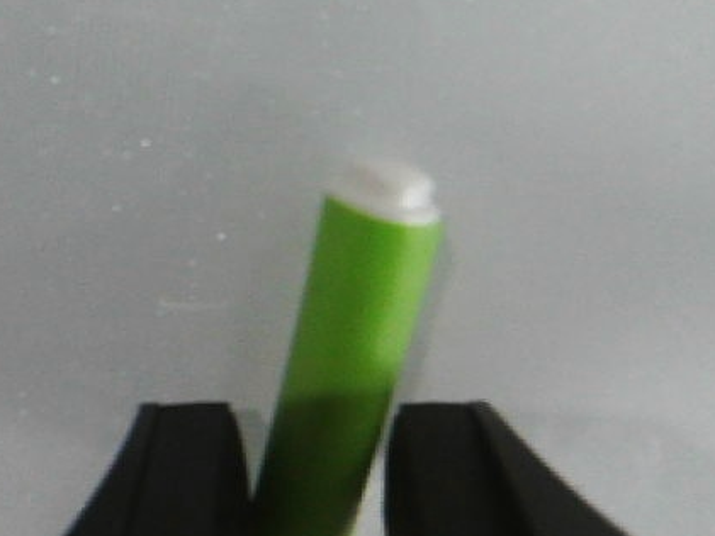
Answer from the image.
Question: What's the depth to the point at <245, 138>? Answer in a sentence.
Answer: Measured from the camera, the point at <245, 138> is 4.4 in away.

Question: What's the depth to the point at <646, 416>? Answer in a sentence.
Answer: Measured from the camera, the point at <646, 416> is 5.0 in away.

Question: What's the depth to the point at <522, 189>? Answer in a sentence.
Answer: Measured from the camera, the point at <522, 189> is 4.5 in away.

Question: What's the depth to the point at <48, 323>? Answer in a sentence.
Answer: Measured from the camera, the point at <48, 323> is 4.6 in away.

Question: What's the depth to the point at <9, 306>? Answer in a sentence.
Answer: Measured from the camera, the point at <9, 306> is 4.6 in away.

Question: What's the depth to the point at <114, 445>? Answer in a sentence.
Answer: Measured from the camera, the point at <114, 445> is 4.8 in away.

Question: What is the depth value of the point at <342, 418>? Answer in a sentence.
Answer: Measured from the camera, the point at <342, 418> is 4.3 in away.

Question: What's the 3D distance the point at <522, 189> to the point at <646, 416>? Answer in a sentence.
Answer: The actual distance between the point at <522, 189> and the point at <646, 416> is close to 1.5 in.

